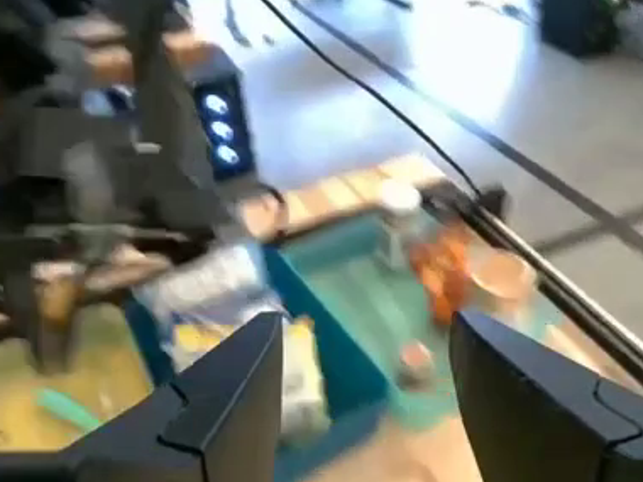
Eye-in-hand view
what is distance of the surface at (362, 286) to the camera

26.7 in.

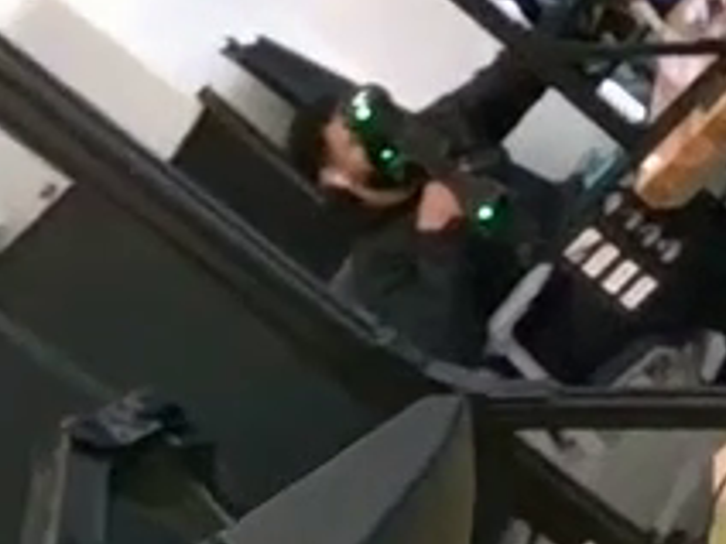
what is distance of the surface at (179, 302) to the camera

133.8 in.

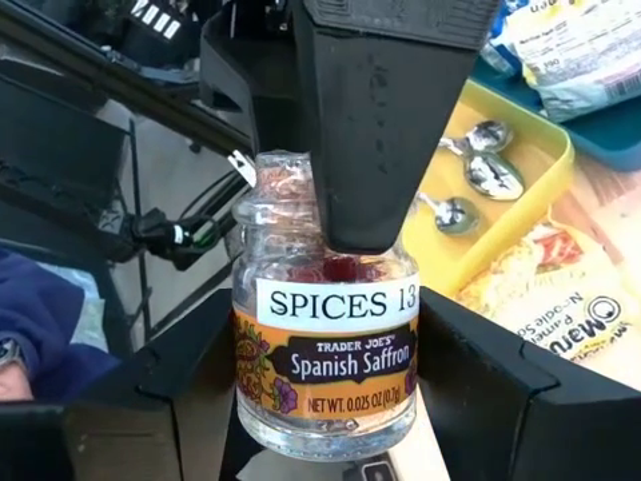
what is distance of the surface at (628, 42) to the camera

13.2 in.

